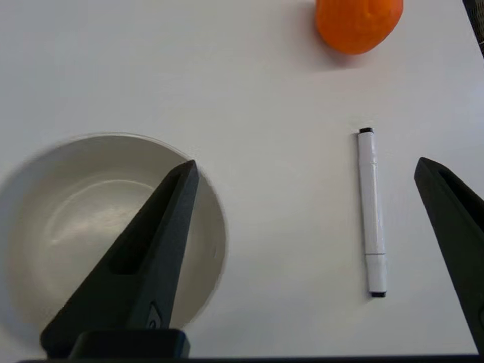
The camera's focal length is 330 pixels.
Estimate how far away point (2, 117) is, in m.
0.198
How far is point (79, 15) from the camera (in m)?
0.231
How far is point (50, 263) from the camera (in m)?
0.185
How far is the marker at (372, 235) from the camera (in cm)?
30.3
